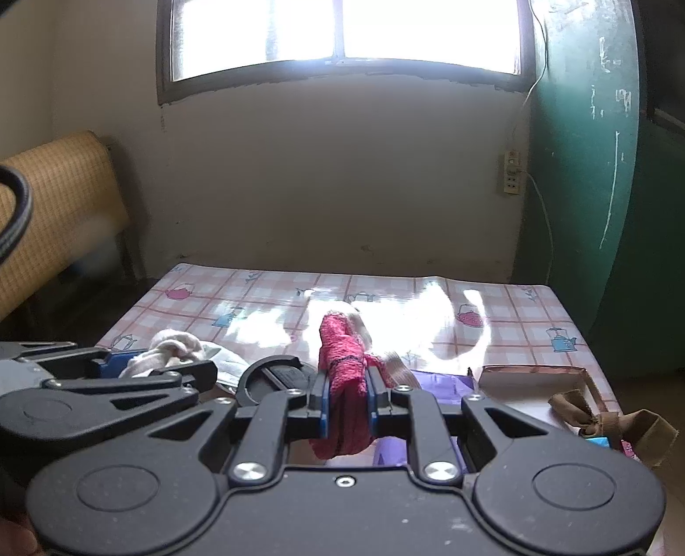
real distance the spot at 175,270 to the spot at 258,340 (inches) = 14.5
estimated depth of the spot at 428,438 (inches) = 2.6
the spot at 200,252 depth (from camera) (inches) = 52.2
